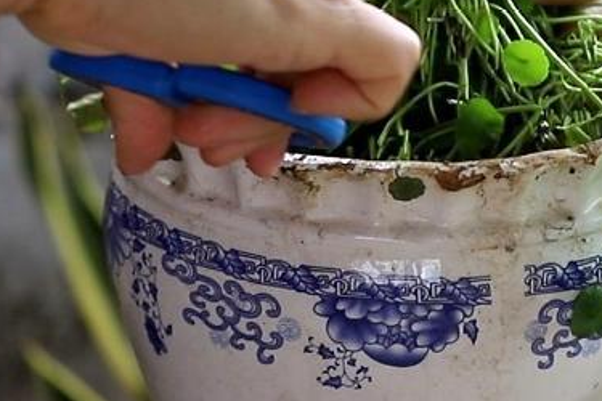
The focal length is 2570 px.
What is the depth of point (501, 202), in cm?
73.1
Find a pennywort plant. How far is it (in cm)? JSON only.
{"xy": [581, 56], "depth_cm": 79.7}
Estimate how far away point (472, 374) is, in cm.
73.8
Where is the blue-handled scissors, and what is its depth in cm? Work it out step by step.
Position in the image: (203, 90)
Endpoints: (50, 52), (344, 129)
Apparent size = sqrt((344 - 50)^2 + (129 - 52)^2) = 304 px
Real size: about 8.5 cm
Depth = focal length * real size / apparent size = 2570 * 8.5 / 304 = 71.9 cm
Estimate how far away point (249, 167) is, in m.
0.735
